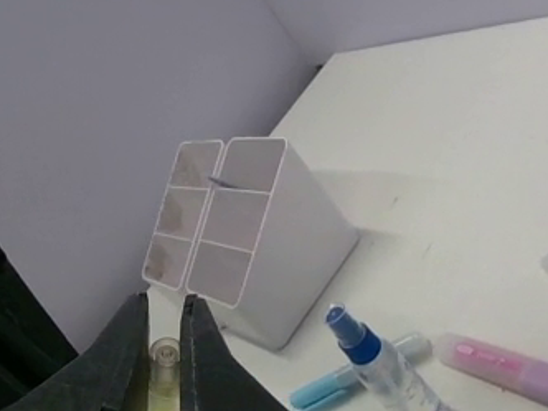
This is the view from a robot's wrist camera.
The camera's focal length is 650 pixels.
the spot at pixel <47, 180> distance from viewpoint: 78.9 centimeters.
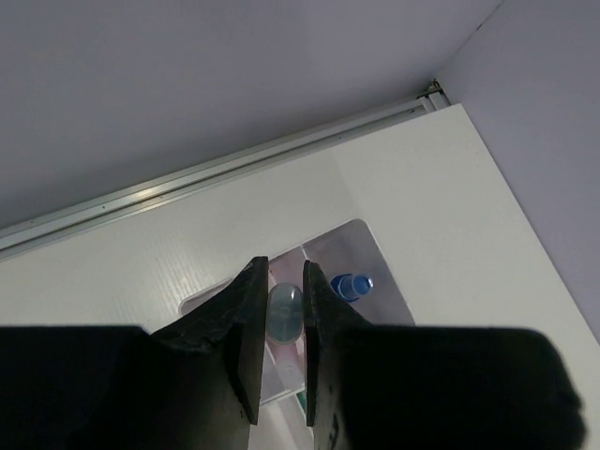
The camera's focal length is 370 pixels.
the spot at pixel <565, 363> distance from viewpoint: 45.6 centimeters.
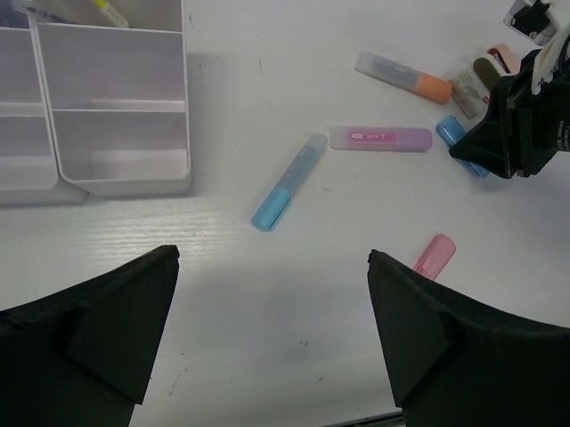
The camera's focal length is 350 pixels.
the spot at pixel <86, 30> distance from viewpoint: 23.6 centimeters.
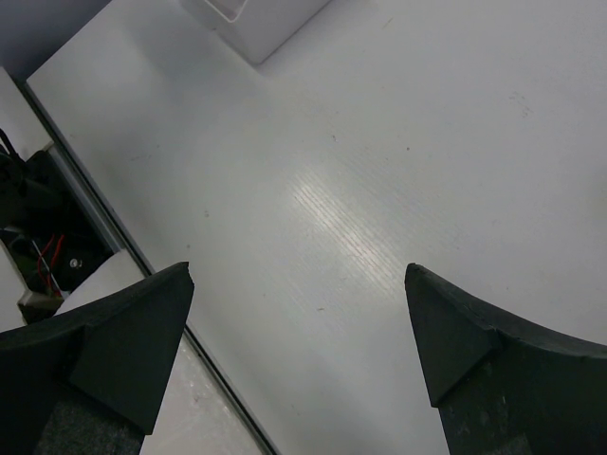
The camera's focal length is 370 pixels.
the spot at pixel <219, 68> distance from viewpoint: 46.1 centimeters.
